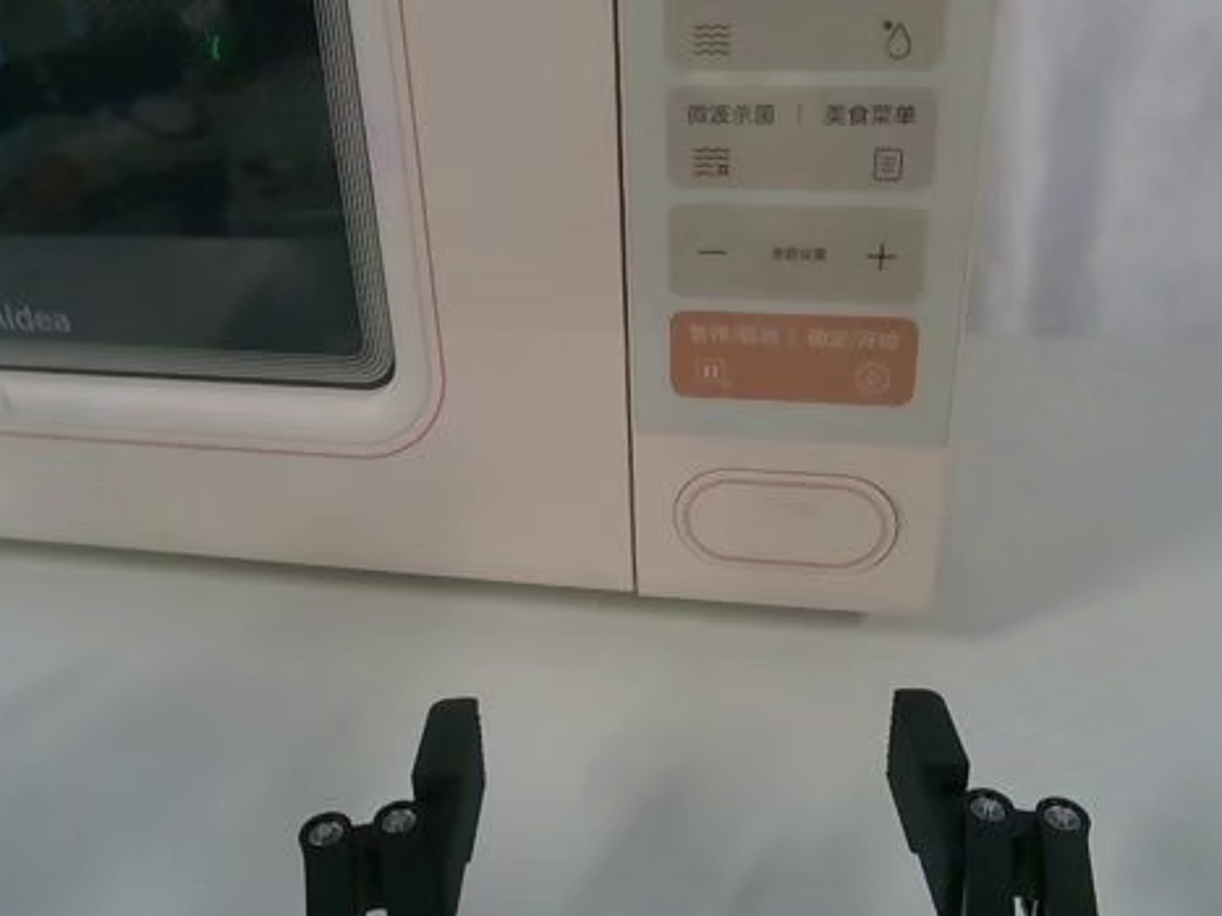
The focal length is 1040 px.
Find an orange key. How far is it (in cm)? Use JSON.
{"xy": [791, 359], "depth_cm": 24.9}
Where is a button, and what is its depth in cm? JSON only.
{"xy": [786, 524], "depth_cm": 26.9}
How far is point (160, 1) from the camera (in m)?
0.243
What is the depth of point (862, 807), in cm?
23.8
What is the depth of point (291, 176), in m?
0.258
